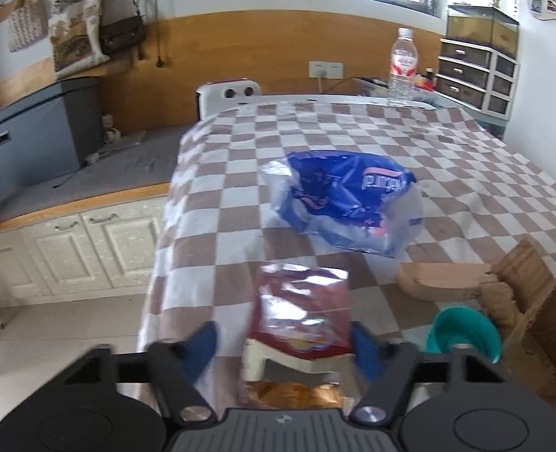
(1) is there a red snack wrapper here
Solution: Yep
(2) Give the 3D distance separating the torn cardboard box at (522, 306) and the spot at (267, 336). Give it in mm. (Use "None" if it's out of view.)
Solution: 158
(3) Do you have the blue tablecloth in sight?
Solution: Nope
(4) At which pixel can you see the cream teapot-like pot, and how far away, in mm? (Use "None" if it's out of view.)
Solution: None
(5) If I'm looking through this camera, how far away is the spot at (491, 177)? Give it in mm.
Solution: 370
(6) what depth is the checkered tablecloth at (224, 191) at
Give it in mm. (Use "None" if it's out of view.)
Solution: 310
